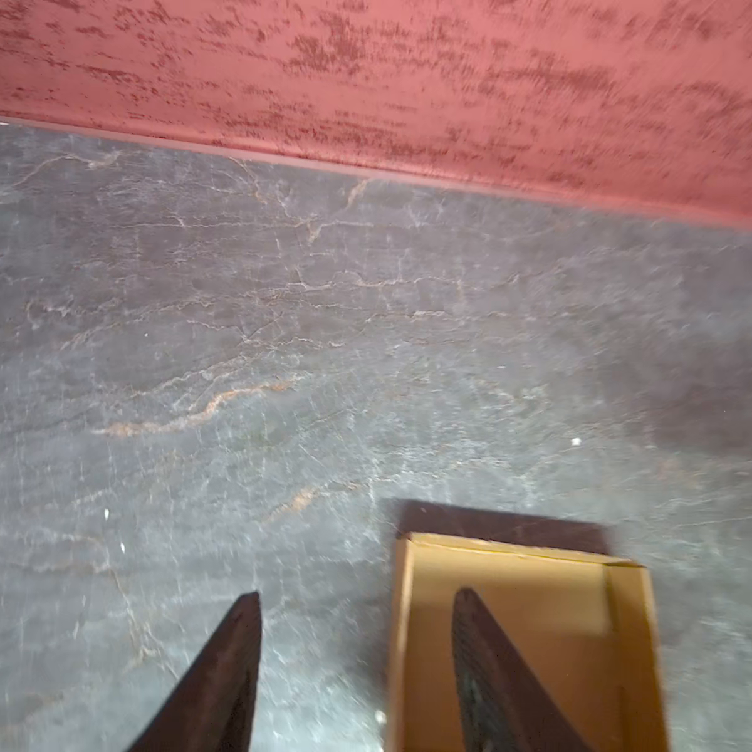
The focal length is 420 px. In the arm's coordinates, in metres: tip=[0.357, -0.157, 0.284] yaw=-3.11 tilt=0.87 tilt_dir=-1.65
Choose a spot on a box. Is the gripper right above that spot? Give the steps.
Box: at (541, 606)
Going straight down, the gripper lands at: (306, 578)
Gap right in the image ≈ 0.200 m
Gap up in the image ≈ -0.023 m
Image right, in the arm's axes = (cos(yaw), sin(yaw)) = (cos(-3.11), sin(-3.11)) = (-1.000, -0.032)
Image up, in the arm's axes = (-sin(yaw), cos(yaw)) = (0.032, -1.000)
Move = gap right * image right + gap up * image up = 0.200 * (-1.000, -0.032) + (-0.023) * (0.032, -1.000) = (-0.201, 0.017) m
New position = tip + move = (0.357, -0.157) + (-0.201, 0.017) = (0.156, -0.140) m
Length of the move = sqrt((-0.201)^2 + 0.017^2) = 0.202 m
Lined up (within 0.02 m)? 0.202 >= 0.02, so no
